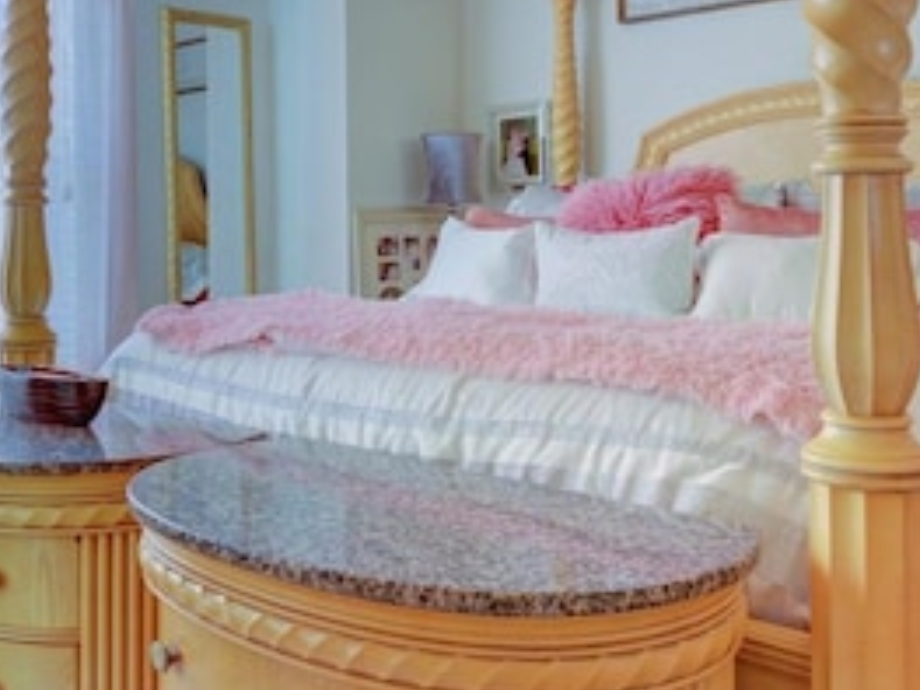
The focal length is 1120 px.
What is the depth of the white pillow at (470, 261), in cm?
285.2
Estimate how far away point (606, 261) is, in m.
2.574
